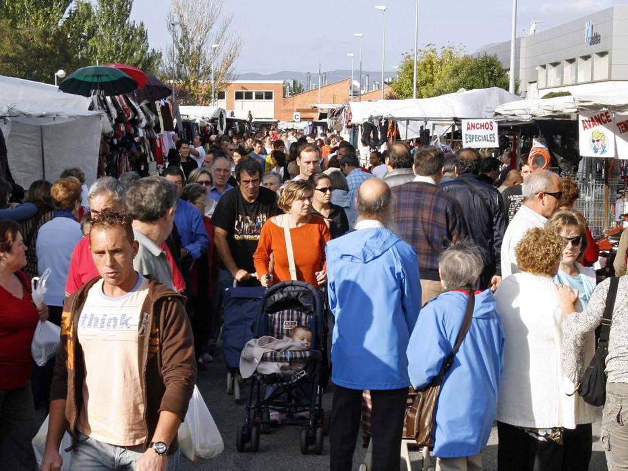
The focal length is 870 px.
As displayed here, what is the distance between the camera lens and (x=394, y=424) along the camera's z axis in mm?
4843

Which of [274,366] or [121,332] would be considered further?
[274,366]

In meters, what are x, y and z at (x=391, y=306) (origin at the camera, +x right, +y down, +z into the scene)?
(0.42, 0.38, 4.79)

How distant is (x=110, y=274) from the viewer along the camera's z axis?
3.24m

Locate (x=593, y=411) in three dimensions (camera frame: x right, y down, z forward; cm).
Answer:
(154, 97, 488)

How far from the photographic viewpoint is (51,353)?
4.41 m

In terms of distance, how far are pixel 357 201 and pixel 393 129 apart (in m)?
15.7

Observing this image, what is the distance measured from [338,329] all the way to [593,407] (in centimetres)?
147

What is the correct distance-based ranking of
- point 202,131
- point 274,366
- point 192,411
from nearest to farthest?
point 192,411, point 274,366, point 202,131

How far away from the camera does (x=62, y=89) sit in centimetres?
1253

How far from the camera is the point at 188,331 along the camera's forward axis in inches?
130

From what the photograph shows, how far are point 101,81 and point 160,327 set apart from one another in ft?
30.9

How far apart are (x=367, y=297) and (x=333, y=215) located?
115 inches

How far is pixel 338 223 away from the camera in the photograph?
764 centimetres

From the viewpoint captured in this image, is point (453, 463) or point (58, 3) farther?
point (58, 3)

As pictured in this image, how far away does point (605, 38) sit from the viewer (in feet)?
150

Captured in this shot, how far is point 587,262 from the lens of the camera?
6.68m

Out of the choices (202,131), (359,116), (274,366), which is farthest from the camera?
(202,131)

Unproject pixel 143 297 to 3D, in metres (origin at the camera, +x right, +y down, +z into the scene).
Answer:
(-0.65, 0.24, 3.29)

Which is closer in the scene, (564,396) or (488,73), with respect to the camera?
(564,396)

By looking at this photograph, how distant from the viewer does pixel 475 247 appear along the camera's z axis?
5028 millimetres

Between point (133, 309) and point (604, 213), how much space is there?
903 cm

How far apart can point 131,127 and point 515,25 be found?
18.7m
